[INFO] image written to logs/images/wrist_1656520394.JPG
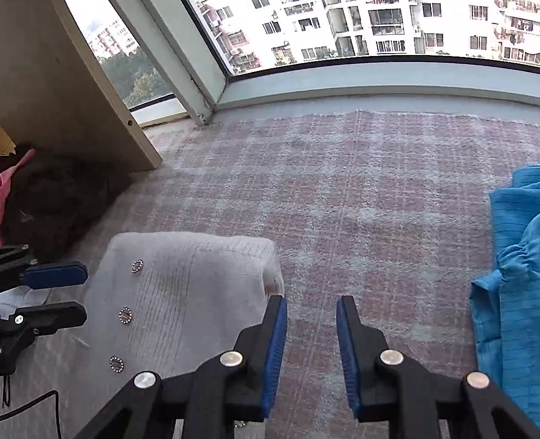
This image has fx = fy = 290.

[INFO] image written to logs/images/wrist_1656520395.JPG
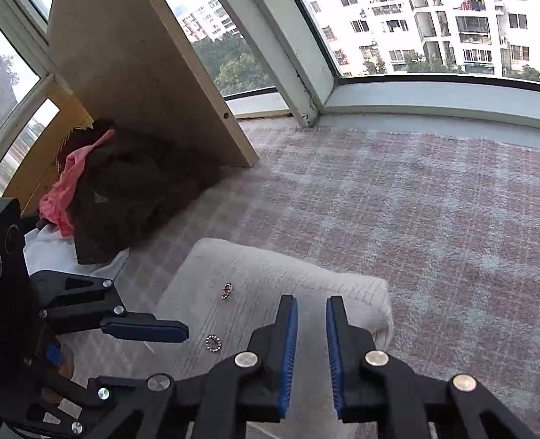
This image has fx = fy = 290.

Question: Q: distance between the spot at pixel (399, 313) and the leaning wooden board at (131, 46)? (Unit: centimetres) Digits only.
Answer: 37.9

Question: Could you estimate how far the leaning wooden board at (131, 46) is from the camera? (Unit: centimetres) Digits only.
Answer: 26.9

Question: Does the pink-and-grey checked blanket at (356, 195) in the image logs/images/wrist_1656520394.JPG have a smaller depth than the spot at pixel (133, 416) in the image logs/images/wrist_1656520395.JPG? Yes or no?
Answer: no

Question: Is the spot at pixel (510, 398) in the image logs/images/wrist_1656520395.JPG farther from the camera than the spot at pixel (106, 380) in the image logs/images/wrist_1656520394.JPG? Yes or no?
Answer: no

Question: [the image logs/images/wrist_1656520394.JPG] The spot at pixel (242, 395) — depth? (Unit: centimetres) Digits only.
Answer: 7.7

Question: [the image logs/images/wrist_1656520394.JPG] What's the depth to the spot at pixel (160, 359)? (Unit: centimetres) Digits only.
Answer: 15.4

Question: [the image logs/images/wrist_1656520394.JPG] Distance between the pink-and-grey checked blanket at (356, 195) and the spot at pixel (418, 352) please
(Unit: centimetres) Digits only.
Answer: 12.2

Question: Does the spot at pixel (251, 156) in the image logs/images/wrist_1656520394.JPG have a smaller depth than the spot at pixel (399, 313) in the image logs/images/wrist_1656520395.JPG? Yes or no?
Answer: no

